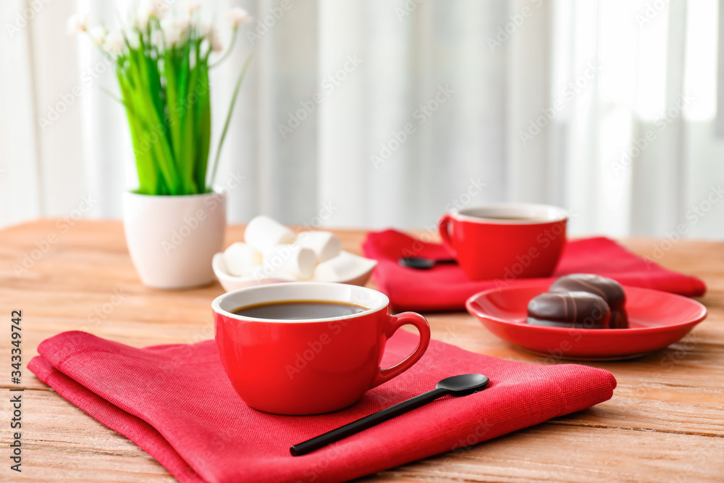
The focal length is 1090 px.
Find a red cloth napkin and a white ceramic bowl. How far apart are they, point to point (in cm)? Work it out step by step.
Red cloth napkin: pixel (460, 287), depth ≈ 78.8 cm
White ceramic bowl: pixel (253, 281), depth ≈ 75.5 cm
Gap across the image ≈ 14.6 cm
Depth gap = 78.8 - 75.5 = 3.3 cm
Distance = √(gap across the image² + depth gap²) = √(14.6² + 3.3²) = 15.0 cm
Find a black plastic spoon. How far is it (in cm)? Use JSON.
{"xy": [396, 410], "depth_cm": 56.1}
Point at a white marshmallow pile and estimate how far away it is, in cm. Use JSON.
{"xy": [292, 254], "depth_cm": 77.0}
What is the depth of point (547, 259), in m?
0.827
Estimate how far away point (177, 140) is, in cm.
86.1
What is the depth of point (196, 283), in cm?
86.9
